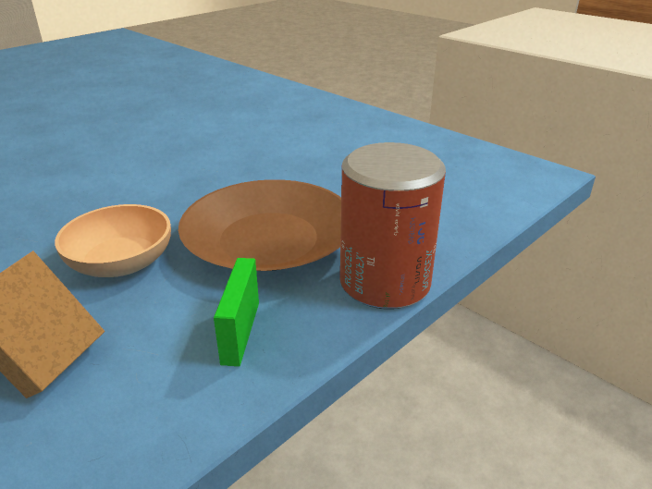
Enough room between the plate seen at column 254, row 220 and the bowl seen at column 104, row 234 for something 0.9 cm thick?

No.

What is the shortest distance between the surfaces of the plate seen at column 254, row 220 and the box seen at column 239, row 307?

1.2 cm.

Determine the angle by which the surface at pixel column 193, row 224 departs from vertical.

56°.

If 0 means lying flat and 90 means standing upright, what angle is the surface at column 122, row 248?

0°.

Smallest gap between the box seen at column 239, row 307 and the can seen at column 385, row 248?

6.7 cm.

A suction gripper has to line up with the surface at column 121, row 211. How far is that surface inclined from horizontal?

80°.

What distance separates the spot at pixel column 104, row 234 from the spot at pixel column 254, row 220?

13.7 cm.

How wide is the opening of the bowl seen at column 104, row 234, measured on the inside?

8.8 cm.

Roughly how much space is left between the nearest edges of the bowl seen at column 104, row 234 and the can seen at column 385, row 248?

14.7 cm.

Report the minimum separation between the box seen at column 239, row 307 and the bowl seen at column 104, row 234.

8.1 cm.

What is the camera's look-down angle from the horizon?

33°.

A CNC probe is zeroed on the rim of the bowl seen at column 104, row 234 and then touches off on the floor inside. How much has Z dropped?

2.4 cm.

